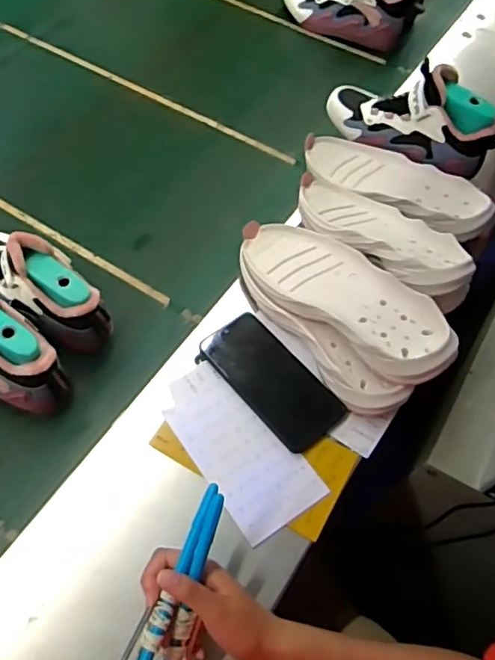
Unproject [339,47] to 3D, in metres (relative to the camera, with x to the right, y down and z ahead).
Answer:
(0.157, -0.481, 0.969)

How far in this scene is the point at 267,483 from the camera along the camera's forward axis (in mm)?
541

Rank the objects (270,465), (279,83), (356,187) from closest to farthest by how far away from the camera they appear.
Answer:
(270,465), (356,187), (279,83)

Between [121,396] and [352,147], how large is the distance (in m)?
0.461

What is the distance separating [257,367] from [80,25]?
2.396 feet

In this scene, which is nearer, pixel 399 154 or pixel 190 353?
pixel 190 353

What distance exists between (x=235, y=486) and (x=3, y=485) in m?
0.242

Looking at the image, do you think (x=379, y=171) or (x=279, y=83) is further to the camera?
(x=279, y=83)

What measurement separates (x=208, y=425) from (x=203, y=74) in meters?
0.612

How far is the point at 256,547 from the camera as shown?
0.510 m

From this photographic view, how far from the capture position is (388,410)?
57.9 cm

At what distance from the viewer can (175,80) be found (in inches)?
35.63

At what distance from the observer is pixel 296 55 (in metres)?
0.929

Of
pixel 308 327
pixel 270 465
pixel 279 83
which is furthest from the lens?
pixel 279 83

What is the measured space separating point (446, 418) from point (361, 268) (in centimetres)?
20.1

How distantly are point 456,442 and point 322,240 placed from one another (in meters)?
0.277

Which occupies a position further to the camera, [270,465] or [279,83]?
[279,83]

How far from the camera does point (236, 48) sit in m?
0.930

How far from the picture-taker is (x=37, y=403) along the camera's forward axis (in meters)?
0.566

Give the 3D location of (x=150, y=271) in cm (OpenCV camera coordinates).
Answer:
(-12.4, -7.4, 70.7)

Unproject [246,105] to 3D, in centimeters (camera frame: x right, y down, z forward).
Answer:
(-0.2, -34.6, 86.6)

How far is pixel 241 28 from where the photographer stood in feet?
3.149

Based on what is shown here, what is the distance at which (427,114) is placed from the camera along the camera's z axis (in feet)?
2.312
